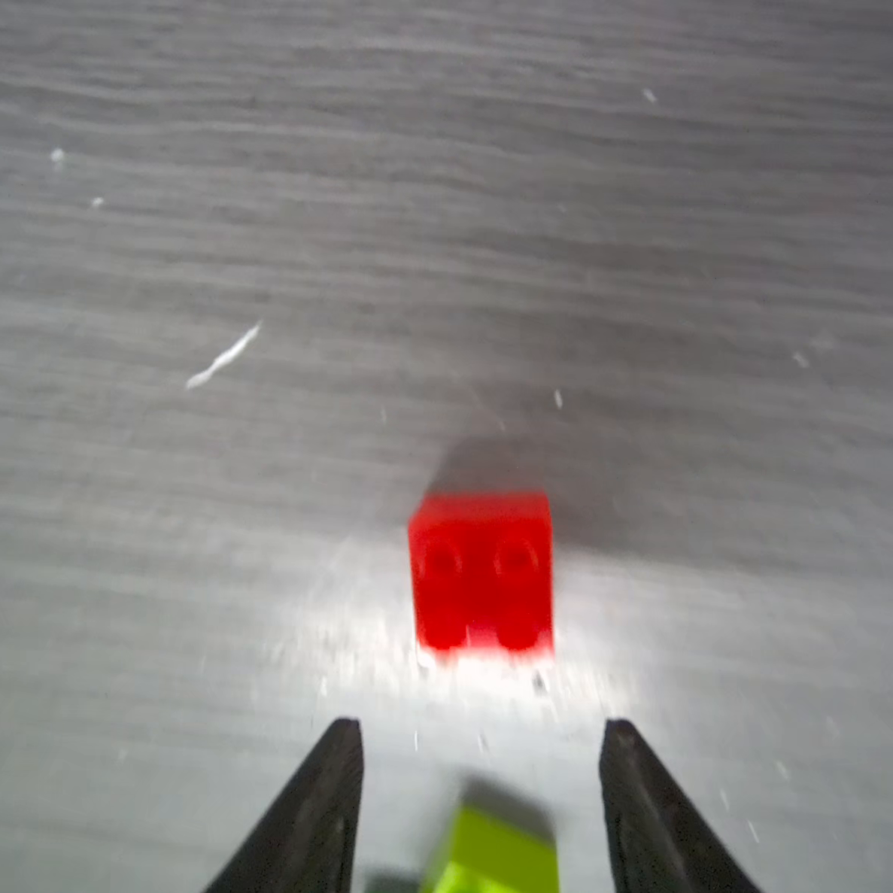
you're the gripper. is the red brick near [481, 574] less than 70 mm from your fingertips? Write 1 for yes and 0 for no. 1
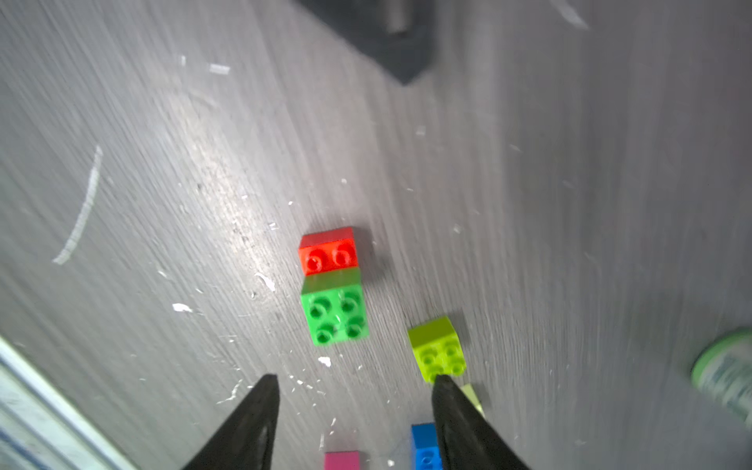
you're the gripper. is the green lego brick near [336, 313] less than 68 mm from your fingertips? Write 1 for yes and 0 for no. 1
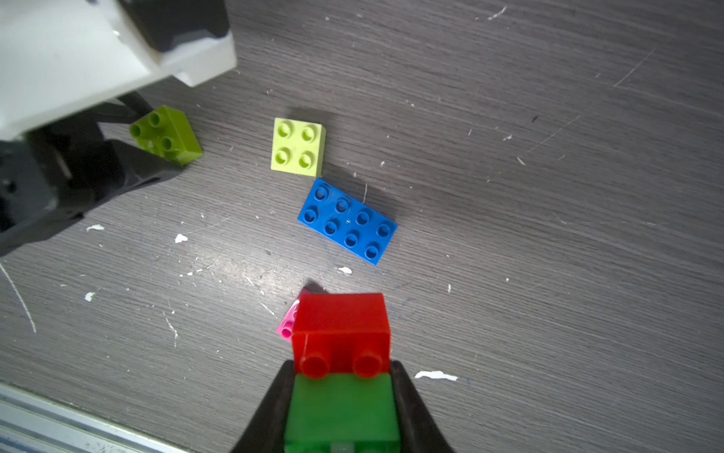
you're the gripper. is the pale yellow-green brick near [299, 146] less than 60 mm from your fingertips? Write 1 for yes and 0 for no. 0
